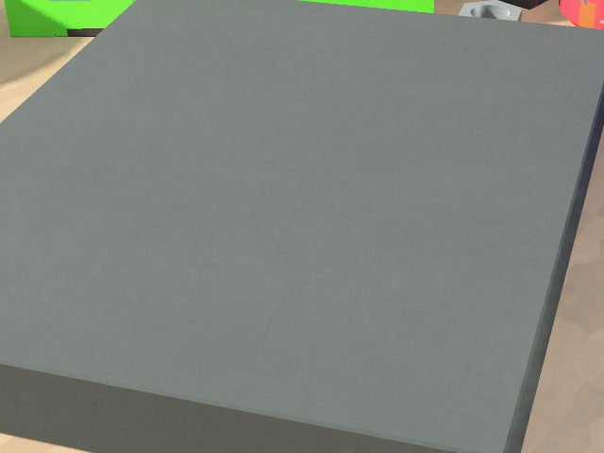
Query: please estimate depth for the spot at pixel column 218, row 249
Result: Approximately 36.6 cm.
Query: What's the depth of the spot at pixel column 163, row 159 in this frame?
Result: Approximately 41.2 cm.
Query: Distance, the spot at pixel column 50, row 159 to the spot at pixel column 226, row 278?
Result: Approximately 9.5 cm.
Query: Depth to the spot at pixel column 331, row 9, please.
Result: Approximately 51.4 cm.
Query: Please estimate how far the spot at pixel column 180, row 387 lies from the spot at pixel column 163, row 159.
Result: Approximately 11.8 cm.
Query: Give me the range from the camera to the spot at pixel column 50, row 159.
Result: Approximately 41.4 cm.
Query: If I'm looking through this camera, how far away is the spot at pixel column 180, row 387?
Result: Approximately 31.3 cm.
